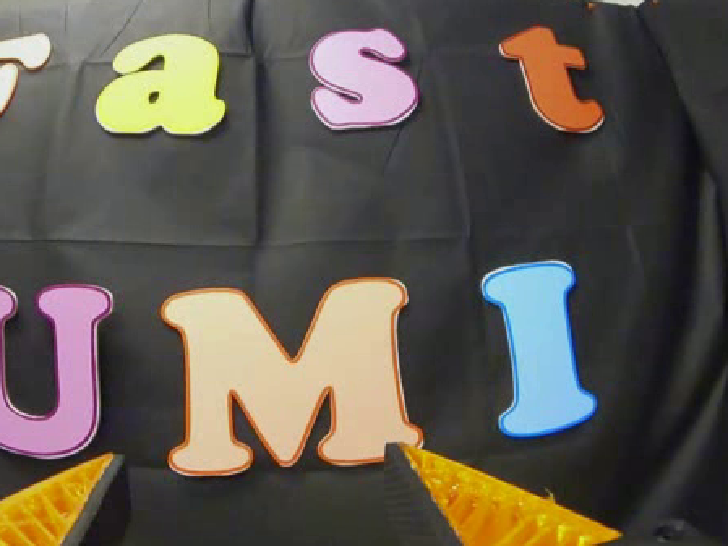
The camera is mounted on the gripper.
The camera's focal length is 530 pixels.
Work out how far the point at (x=55, y=465) is from the camera's viewpoint.

62.6 centimeters.

What is the distance between the camera and the point at (x=453, y=452)?

71.6 centimeters.

Which of the two, the point at (x=461, y=10) or the point at (x=582, y=365), is further from the camera?

The point at (x=461, y=10).

